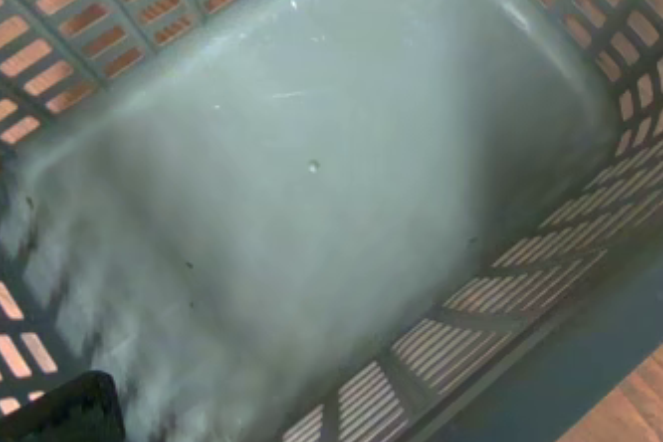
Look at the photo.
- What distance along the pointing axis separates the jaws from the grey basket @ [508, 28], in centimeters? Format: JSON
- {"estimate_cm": 35.7}
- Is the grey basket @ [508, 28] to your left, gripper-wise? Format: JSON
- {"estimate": false}
